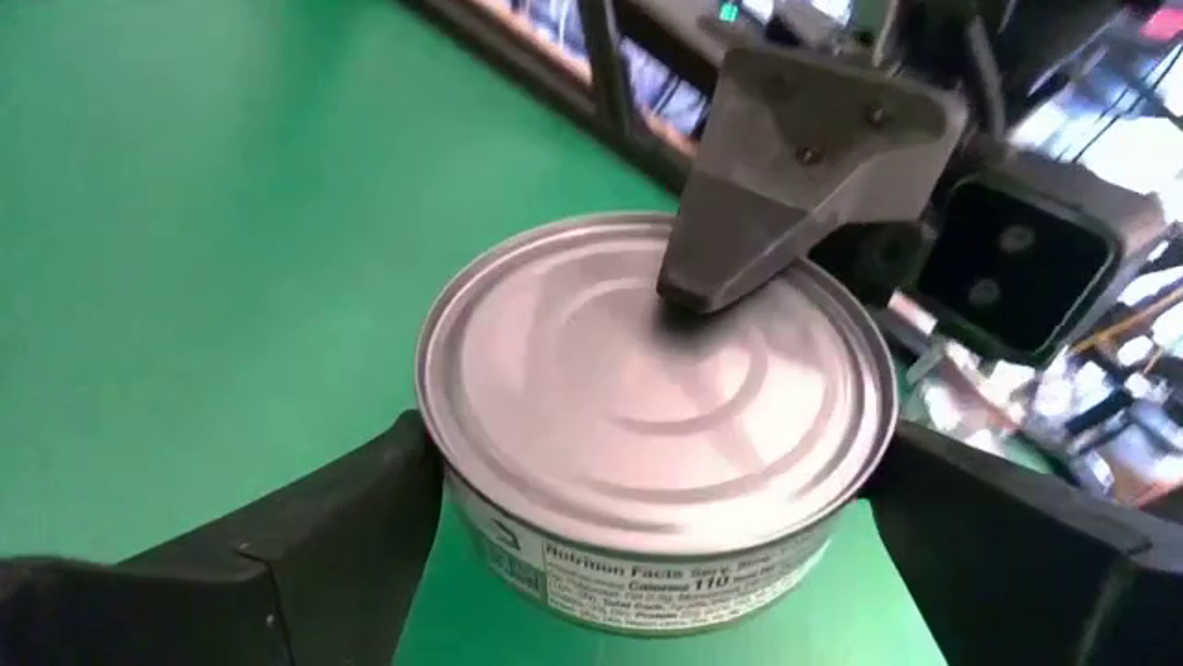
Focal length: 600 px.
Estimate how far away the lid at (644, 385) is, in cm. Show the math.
Actual size ≈ 7.7 cm
Endpoints: (432, 314), (875, 464)
Apparent size = √((875 - 432)² + (464 - 314)²) = 468 px
Distance = focal length × actual size / apparent size = 600 × 7.7 / 468 = 9.9 cm
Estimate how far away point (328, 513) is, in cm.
6.8
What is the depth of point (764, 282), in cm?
11.5
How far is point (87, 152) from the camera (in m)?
0.183
